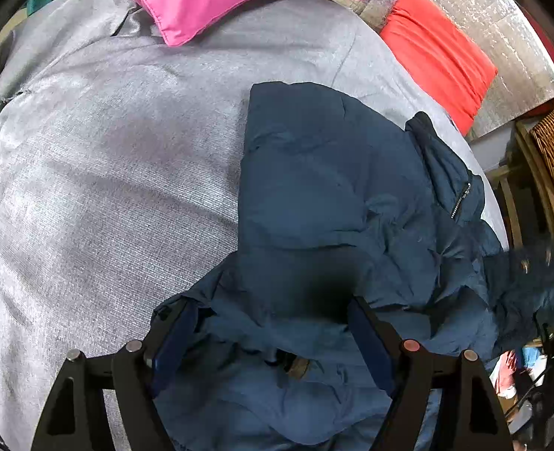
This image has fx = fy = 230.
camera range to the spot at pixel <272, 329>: 4.3 in.
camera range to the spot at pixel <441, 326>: 5.0 in.
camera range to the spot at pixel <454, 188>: 8.0 in.
